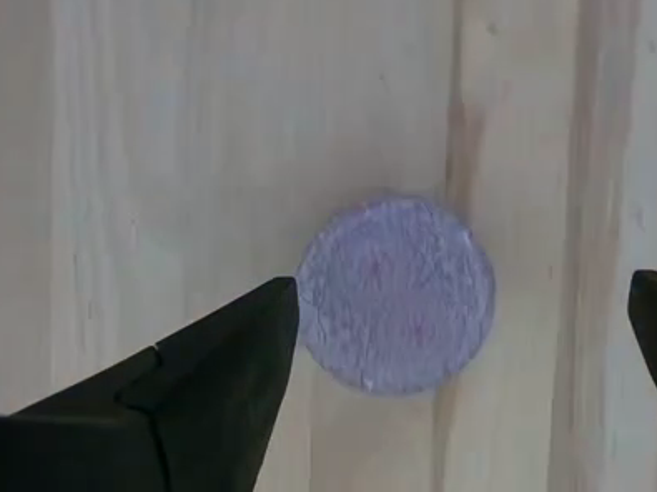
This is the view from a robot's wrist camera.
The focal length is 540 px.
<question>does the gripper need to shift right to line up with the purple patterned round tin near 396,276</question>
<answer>no</answer>
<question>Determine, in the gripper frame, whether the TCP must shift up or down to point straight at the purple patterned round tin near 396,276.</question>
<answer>down</answer>
